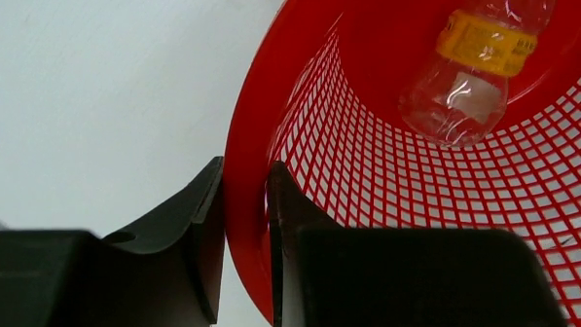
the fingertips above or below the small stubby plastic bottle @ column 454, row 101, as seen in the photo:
Below
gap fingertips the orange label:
0.16 m
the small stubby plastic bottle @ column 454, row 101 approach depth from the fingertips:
0.08 m
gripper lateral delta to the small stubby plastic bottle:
Right: 0.12 m
